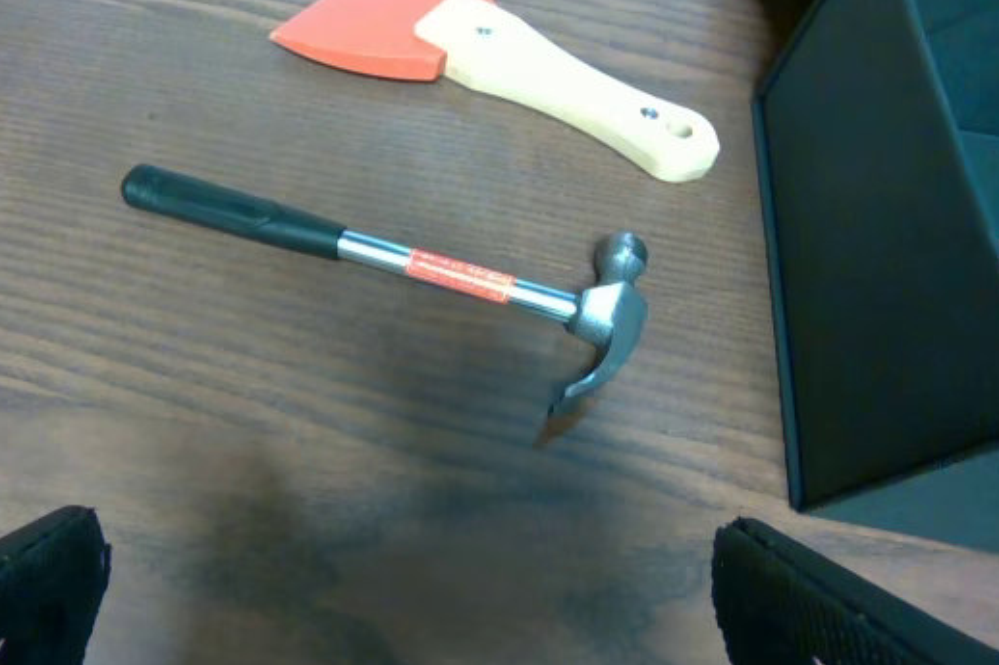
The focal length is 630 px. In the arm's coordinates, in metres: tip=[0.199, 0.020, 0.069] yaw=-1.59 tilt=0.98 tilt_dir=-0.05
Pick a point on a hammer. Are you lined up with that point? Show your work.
Hammer: at (604, 315)
Spot straight below the gripper: (397, 607)
Offset right in the picture: about 0.062 m
Offset up in the picture: about 0.083 m
Picture right, in the arm's axes = (cos(yaw), sin(yaw)) = (cos(-1.59), sin(-1.59)) = (-0.019, -1.000)
Picture up, in the arm's axes = (-sin(yaw), cos(yaw)) = (1.000, -0.019)
Move = offset right * picture right + offset up * picture up = 0.062 * (-0.019, -1.000) + 0.083 * (1.000, -0.019) = (0.082, -0.064) m
Target = tip + move = (0.199, 0.020) + (0.082, -0.064) = (0.281, -0.044) m
Length of the move = sqrt(0.082^2 + (-0.064)^2) = 0.104 m
Lined up (within 0.02 m)? 0.104 >= 0.02, so no
